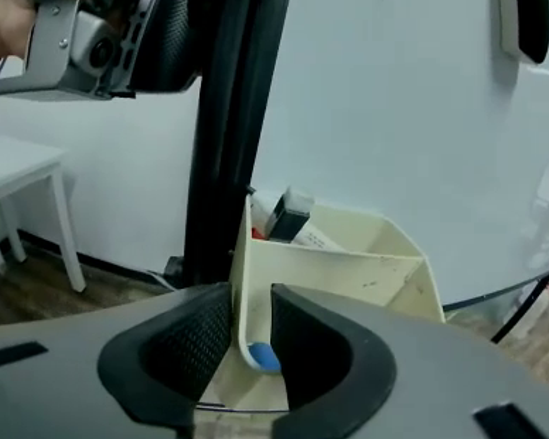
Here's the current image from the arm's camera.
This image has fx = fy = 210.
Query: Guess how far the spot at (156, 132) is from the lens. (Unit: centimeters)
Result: 70.2 centimeters
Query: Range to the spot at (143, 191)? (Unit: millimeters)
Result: 830 millimeters
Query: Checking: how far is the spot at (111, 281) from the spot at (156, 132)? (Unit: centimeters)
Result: 90.4 centimeters
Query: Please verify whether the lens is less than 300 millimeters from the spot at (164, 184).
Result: no
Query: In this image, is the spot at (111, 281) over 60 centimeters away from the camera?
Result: yes
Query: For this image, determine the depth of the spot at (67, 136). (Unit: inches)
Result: 26.4 inches
